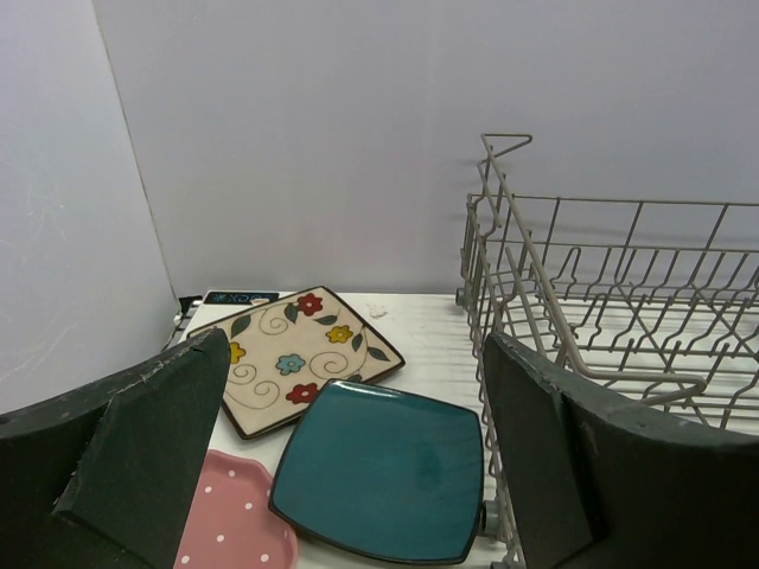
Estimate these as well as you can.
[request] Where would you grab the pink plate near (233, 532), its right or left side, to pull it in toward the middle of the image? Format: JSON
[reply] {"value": "right"}
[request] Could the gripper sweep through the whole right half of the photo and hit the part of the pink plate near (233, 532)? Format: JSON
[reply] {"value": "no"}
